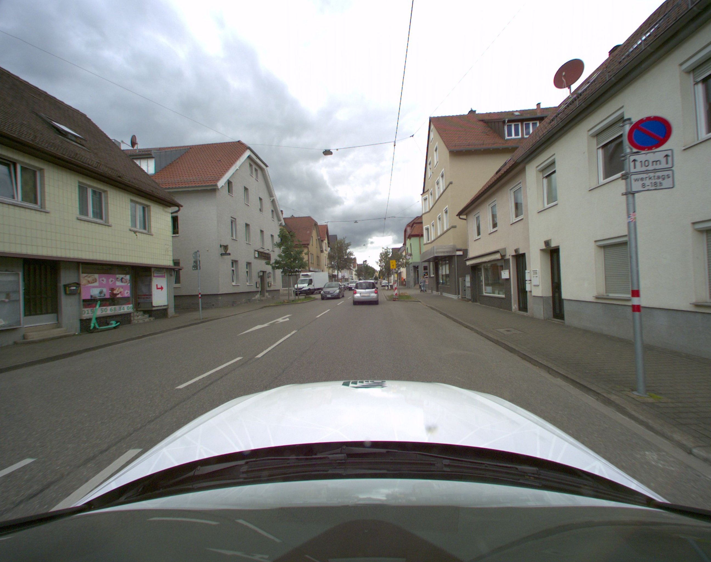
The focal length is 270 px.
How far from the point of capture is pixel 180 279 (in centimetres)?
1770

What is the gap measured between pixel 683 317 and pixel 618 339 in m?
1.19

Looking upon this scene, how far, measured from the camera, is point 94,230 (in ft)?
32.9

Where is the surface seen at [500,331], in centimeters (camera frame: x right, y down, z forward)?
(369, 136, 701)

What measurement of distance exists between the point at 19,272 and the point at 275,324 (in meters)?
7.40

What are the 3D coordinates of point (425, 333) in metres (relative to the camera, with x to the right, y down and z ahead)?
(1.83, 1.48, 7.44)

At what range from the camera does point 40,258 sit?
8.49m

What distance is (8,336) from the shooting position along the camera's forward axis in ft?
24.8

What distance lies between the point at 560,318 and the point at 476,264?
7.32 meters

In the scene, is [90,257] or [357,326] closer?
[357,326]

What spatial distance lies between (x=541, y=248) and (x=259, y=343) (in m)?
8.70

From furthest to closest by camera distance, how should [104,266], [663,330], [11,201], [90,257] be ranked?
[104,266] > [90,257] > [11,201] > [663,330]

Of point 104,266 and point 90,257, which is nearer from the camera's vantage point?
point 90,257

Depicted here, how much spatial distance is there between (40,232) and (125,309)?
3.83m

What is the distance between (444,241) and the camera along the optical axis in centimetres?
2038

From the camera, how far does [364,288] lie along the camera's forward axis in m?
16.3

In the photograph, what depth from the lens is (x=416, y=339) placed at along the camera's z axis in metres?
6.77

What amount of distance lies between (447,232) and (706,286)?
1583cm

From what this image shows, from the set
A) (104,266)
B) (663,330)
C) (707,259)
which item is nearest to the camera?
(707,259)

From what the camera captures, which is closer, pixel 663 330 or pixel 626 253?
pixel 663 330

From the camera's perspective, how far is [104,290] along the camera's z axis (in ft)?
33.8

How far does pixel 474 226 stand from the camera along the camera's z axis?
14.2 metres

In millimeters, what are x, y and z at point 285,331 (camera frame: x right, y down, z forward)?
(-2312, 1570, 8215)
